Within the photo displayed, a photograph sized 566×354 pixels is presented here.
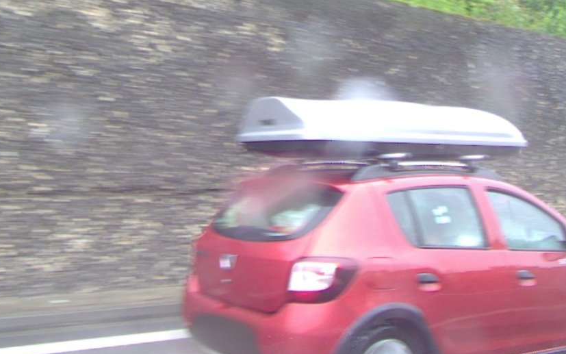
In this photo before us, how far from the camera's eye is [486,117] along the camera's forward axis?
12044 millimetres

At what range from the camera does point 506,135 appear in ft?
40.2

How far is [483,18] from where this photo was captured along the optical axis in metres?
12.7

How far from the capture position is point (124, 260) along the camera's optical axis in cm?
311

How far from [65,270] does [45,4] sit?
5.37 meters

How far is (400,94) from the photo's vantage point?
10.9 metres

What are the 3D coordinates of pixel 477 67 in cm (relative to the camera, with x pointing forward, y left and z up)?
(1219, -335, 184)

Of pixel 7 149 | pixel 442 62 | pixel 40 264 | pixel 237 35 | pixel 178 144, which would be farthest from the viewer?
pixel 442 62

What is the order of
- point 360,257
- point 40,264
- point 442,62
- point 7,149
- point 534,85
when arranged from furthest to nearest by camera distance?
point 534,85 → point 442,62 → point 7,149 → point 360,257 → point 40,264

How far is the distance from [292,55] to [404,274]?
589 centimetres

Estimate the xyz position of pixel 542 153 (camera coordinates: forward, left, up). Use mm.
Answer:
(12664, -4612, 404)

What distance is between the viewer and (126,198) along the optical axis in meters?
3.23

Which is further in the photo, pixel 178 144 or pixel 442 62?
pixel 442 62

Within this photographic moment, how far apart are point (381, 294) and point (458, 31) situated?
8.98m

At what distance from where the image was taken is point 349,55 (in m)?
10.3

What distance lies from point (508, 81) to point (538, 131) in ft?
3.42

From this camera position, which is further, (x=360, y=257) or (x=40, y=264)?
(x=360, y=257)

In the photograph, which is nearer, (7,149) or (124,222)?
(124,222)

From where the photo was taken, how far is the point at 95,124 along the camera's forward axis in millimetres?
3288

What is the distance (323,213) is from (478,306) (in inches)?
54.3

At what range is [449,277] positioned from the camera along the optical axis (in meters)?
4.36

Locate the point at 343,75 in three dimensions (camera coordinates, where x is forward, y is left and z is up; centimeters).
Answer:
(1011, -87, 144)

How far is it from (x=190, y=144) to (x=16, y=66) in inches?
167
